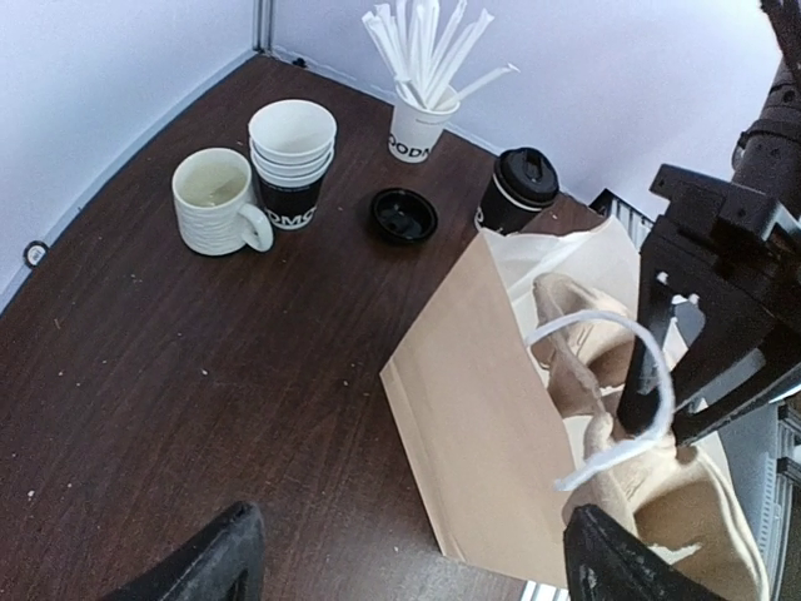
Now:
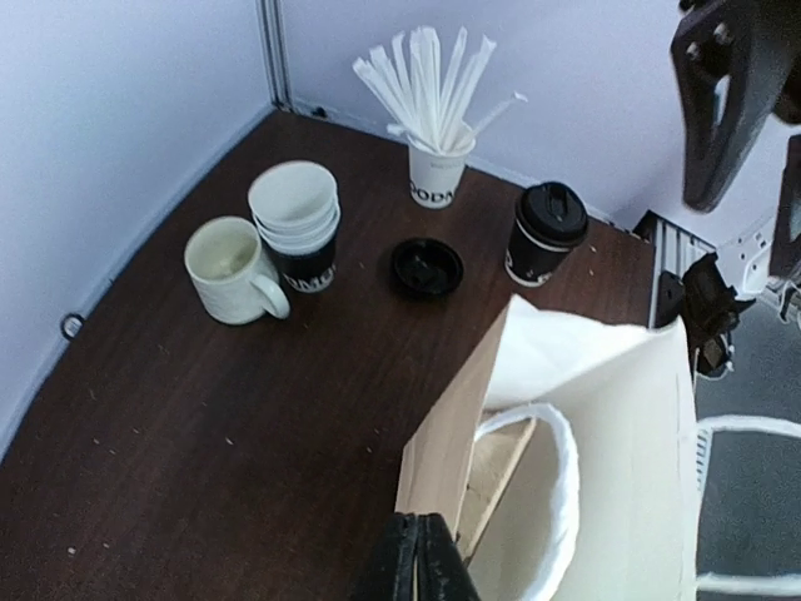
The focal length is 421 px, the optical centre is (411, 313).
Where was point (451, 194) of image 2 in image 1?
[428, 151]
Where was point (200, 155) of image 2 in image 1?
[180, 91]
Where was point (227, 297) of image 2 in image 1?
[211, 225]
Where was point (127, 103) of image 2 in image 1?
[121, 26]
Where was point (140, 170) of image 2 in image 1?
[122, 98]
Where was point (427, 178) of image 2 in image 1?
[409, 132]
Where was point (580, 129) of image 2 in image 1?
[552, 107]
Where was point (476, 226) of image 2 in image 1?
[448, 183]
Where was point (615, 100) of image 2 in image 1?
[589, 85]
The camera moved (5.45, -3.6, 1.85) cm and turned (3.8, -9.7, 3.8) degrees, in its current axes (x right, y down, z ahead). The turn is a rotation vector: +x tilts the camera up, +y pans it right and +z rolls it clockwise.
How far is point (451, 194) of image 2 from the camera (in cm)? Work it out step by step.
Match in image 1: (428, 151)
Lens distortion: too large to triangulate
Estimated depth ≈ 56.8 cm
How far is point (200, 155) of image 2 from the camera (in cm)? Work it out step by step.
Match in image 1: (180, 91)
Lens distortion: too large to triangulate
Estimated depth ≈ 60.7 cm
